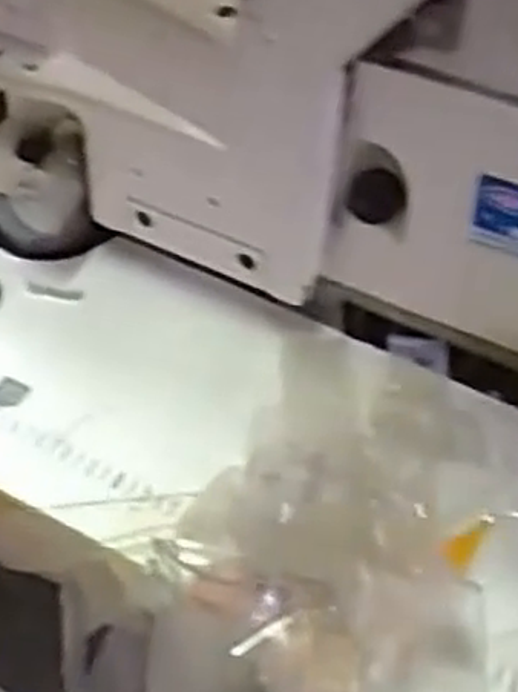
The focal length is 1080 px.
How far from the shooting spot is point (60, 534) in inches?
13.29

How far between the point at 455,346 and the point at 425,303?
0.02m

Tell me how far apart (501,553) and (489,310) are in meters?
0.08

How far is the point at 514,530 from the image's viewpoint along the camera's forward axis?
13.28 inches

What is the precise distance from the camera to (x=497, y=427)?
0.36 meters

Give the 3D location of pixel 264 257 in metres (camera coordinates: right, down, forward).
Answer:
(0.002, -0.030, 0.359)

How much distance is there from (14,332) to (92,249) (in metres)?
0.04

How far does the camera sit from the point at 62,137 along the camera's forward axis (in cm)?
38.6

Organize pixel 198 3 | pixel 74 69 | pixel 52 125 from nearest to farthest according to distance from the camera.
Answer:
pixel 198 3 < pixel 74 69 < pixel 52 125

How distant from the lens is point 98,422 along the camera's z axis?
362 millimetres

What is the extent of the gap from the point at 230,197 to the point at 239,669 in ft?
0.46

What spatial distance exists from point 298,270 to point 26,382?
0.327 ft

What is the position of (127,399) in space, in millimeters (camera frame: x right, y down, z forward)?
(-44, 18, 370)

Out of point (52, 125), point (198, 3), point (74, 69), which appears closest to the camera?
point (198, 3)

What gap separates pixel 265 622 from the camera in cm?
31.1

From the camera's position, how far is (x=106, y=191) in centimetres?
37.1

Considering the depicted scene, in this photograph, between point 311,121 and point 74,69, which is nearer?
point 311,121

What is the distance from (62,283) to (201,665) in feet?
0.48

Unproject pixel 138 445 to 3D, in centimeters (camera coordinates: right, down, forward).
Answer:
(-3.9, 3.2, 35.6)

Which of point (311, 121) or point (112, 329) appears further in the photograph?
point (112, 329)

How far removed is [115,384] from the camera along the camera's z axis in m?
0.37

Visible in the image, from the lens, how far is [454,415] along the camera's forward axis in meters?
0.37

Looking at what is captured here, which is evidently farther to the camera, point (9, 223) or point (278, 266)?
point (9, 223)
